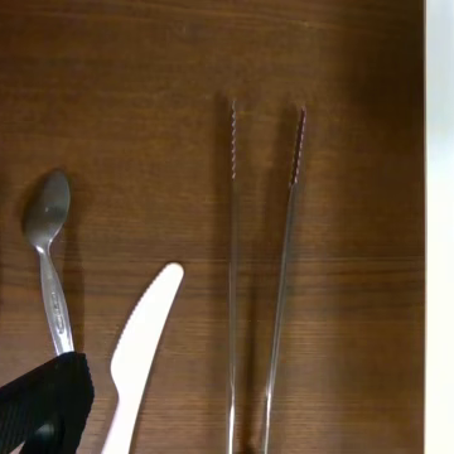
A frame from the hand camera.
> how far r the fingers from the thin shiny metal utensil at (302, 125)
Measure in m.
0.181 metres
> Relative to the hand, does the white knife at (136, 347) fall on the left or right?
Left
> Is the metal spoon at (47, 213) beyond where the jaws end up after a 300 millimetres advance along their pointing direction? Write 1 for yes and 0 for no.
0
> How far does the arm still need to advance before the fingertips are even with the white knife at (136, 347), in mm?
112 millimetres
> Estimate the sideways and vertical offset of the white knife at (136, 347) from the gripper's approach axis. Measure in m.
0.087 metres left, 0.095 metres down
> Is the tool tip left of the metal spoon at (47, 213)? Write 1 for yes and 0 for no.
0
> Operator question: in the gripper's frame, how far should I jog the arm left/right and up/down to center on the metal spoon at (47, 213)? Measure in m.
0.137 metres left, 0.023 metres down
